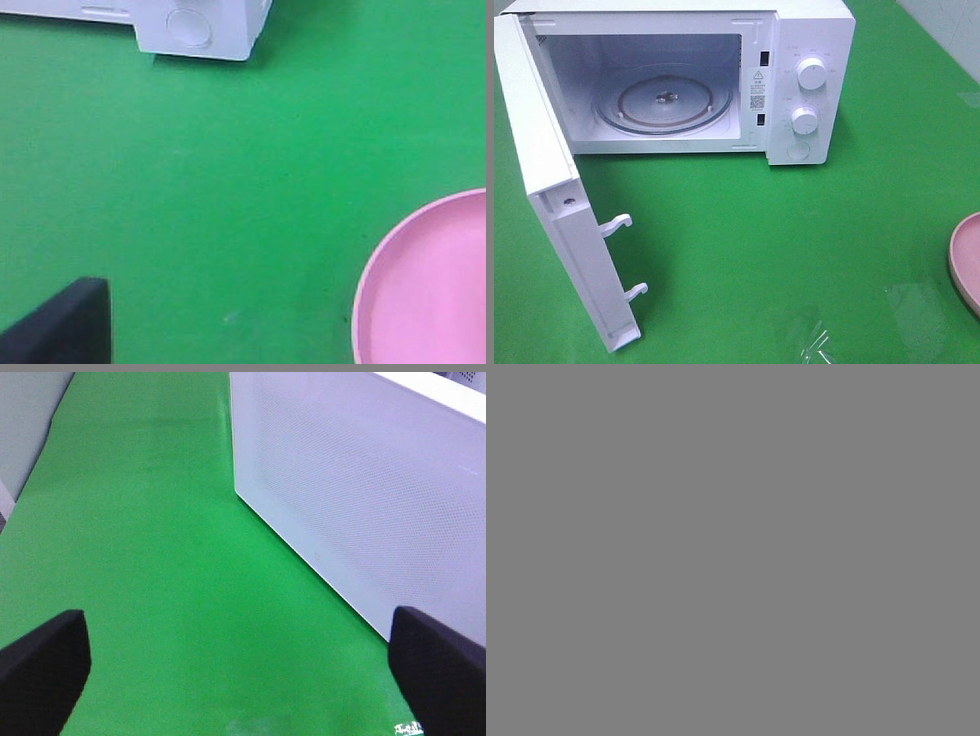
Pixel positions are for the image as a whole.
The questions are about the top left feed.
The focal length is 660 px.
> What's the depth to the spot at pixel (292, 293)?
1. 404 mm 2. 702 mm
1. 404 mm
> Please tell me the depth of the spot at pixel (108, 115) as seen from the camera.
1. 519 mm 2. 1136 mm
1. 519 mm
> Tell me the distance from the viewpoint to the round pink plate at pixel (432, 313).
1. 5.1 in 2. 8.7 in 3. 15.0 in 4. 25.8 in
3. 15.0 in
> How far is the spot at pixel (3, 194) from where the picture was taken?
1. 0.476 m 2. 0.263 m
1. 0.476 m
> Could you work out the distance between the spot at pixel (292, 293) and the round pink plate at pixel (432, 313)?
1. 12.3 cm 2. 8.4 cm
2. 8.4 cm
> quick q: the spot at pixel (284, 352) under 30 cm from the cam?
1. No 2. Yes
1. No
